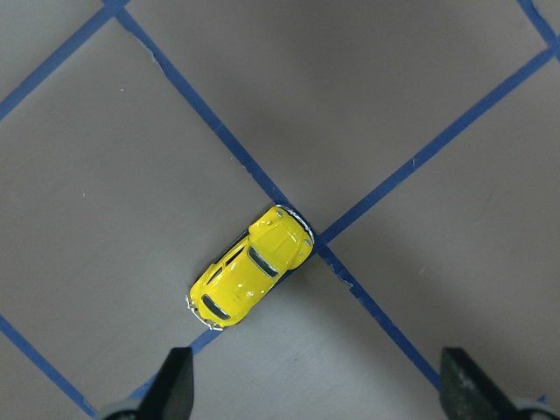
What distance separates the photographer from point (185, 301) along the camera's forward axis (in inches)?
10.77

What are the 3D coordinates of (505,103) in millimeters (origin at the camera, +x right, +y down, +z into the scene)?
(137, -65, 250)

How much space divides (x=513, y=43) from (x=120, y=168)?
255mm

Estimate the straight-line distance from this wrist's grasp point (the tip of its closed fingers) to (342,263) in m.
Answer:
0.118

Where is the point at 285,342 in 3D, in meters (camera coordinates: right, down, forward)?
(0.001, 0.091, 0.277)

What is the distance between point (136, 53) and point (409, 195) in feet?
0.632

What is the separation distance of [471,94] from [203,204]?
0.181 metres

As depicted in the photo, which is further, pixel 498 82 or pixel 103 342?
pixel 103 342

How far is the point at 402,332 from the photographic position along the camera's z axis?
281 mm

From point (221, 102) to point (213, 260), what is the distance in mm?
103

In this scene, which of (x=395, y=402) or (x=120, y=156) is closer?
(x=120, y=156)

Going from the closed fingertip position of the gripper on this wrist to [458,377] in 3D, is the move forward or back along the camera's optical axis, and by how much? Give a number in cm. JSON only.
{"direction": "back", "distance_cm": 3.0}

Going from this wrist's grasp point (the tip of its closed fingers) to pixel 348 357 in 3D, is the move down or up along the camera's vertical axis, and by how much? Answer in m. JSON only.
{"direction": "down", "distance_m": 0.044}

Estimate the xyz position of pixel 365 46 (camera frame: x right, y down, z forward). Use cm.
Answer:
(4.9, -9.8, 24.4)

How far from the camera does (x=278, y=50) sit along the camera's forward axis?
0.244 metres

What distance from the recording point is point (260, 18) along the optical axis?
0.794ft

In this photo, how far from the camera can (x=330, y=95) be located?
0.248 m

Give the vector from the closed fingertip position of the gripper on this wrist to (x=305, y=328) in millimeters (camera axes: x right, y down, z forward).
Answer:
(3, 23, 115)

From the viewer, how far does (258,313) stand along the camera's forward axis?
27.4 cm

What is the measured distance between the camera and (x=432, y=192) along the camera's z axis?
10.19 inches

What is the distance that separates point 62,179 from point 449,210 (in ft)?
0.816

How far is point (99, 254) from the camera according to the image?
0.862ft

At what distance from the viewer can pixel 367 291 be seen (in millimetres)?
276

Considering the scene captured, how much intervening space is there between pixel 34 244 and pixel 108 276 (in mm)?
51

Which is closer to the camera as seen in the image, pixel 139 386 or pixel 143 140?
pixel 143 140
